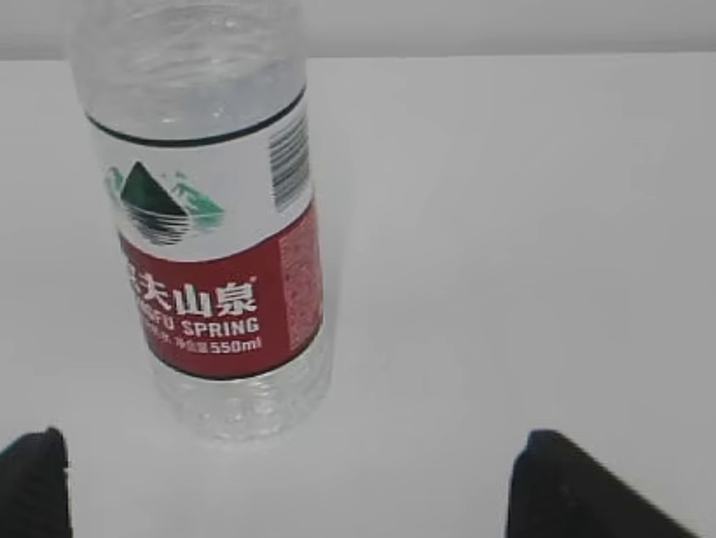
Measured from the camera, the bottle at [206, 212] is 23.1 centimetres away.
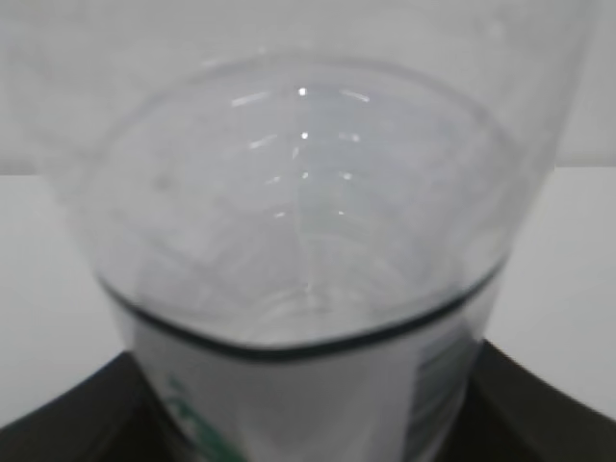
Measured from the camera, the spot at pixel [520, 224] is 34.8 centimetres away.
